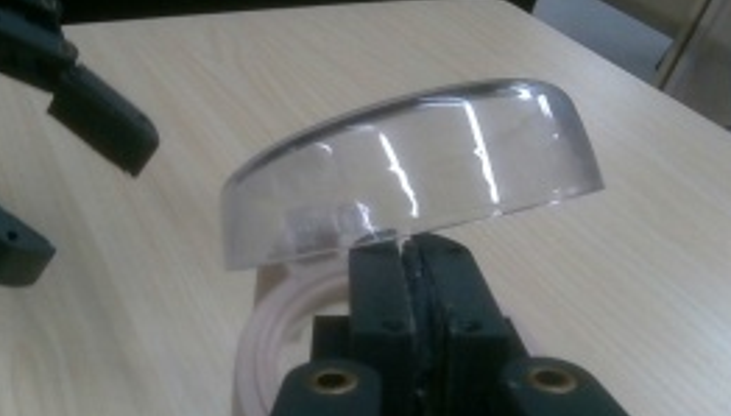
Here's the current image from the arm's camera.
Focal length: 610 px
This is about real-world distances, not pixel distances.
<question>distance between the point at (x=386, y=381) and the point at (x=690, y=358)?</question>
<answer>Looks like 27.5 centimetres.</answer>
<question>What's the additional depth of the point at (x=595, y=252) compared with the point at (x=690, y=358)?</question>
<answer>Close to 5.3 centimetres.</answer>
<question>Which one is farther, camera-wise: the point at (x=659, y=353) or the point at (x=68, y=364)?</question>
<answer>The point at (x=659, y=353), I'd say.</answer>
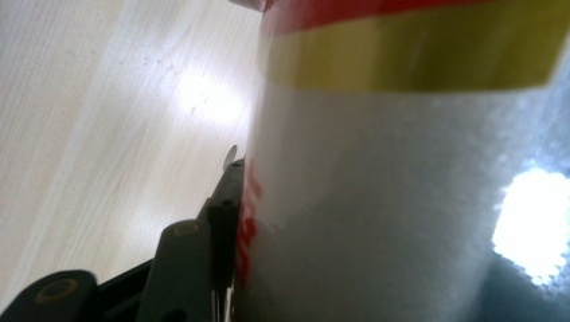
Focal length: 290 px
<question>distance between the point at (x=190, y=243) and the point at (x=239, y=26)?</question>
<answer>Looks like 32.3 centimetres.</answer>
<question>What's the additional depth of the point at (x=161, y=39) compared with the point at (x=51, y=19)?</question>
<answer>Close to 8.0 centimetres.</answer>
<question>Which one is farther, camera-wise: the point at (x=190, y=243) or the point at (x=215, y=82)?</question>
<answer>The point at (x=215, y=82), I'd say.</answer>
